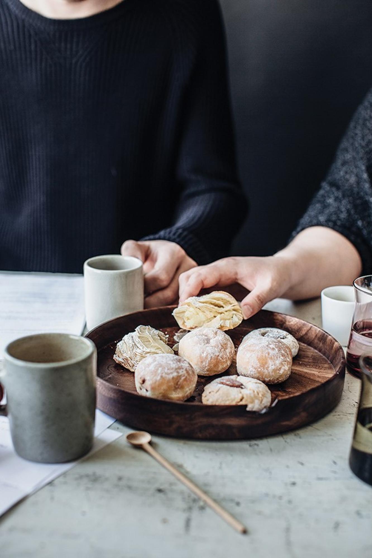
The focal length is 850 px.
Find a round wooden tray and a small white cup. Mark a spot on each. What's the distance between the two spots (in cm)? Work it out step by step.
Round wooden tray: at (223, 420), depth ≈ 90.6 cm
Small white cup: at (112, 287), depth ≈ 116.0 cm
Gap in the image plane ≈ 19.6 cm
Depth gap = 116.0 − 90.6 = 25.4 cm
Distance = √(gap in the image plane² + depth gap²) = √(19.6² + 25.4²) = 32.1 cm
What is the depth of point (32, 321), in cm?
121.6
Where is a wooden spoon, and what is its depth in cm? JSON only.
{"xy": [145, 445], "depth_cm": 89.6}
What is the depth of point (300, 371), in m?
1.034
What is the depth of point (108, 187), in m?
1.601
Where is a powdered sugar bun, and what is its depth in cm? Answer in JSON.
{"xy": [237, 392], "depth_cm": 92.1}
